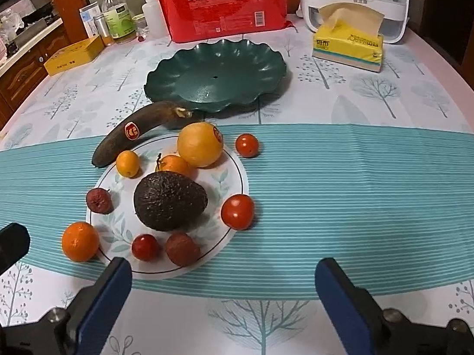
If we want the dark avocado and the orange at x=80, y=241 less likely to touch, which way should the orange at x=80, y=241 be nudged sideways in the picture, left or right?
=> left
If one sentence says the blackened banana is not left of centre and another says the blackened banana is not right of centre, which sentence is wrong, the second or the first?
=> the first
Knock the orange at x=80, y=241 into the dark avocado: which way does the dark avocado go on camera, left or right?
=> right
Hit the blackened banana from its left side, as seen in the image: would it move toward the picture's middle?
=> yes
